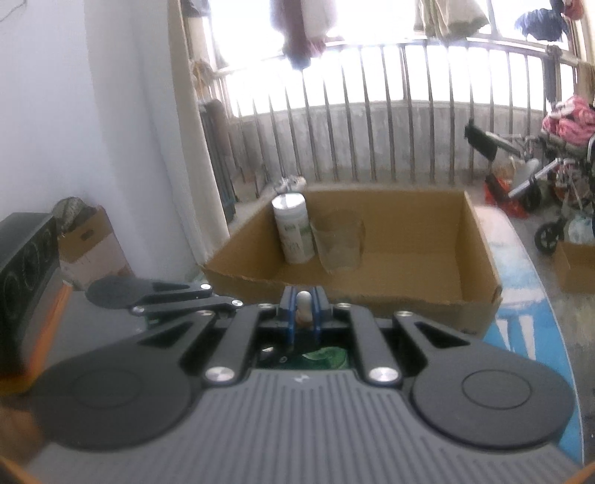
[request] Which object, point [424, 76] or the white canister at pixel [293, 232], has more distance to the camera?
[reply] point [424, 76]
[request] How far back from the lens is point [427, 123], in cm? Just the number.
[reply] 171.3
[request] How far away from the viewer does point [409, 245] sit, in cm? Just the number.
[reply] 44.2
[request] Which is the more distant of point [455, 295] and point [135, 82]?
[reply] point [135, 82]
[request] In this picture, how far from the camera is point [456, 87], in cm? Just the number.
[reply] 148.3
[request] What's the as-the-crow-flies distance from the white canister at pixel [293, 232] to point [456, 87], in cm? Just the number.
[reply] 178.0
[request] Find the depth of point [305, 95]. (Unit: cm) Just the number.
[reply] 192.7
